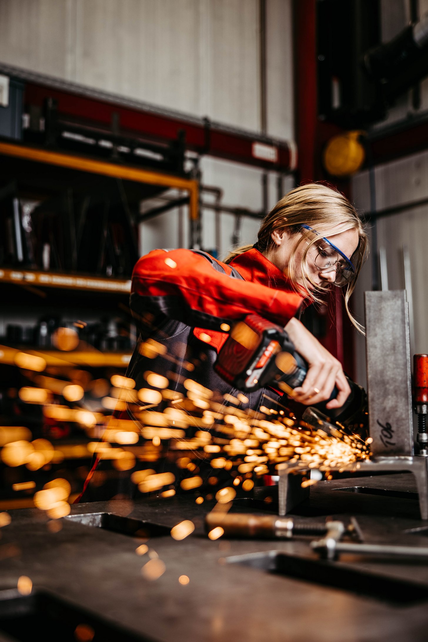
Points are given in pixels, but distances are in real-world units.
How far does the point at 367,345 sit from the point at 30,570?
2.20 ft

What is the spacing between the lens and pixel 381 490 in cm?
146

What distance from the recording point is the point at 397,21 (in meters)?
4.16

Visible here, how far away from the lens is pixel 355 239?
1.67 m

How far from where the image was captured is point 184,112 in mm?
4047

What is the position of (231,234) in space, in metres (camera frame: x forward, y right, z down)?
(4.27, 0.13, -0.63)

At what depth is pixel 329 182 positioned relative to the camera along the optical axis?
440cm

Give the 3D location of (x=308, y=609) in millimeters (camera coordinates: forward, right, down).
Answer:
(611, 99, 302)

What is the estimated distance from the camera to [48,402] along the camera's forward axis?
9.73 feet

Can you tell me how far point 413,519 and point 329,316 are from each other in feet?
10.0

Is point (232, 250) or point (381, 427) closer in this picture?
point (381, 427)

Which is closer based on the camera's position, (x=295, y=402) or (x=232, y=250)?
(x=295, y=402)

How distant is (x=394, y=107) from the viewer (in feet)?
13.6

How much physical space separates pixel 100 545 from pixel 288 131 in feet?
13.9

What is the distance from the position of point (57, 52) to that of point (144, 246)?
4.16 feet

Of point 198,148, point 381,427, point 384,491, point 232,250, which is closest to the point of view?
point 381,427

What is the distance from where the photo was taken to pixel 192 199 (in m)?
3.34

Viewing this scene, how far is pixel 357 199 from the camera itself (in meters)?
4.44

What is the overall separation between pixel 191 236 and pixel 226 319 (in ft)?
7.76

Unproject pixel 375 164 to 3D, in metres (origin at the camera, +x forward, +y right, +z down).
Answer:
(4.28, 1.18, -1.15)

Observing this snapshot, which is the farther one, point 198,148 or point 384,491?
point 198,148

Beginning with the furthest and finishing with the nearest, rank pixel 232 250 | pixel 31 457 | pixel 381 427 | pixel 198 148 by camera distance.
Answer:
pixel 198 148, pixel 31 457, pixel 232 250, pixel 381 427

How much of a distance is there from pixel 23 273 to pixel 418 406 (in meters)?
1.94
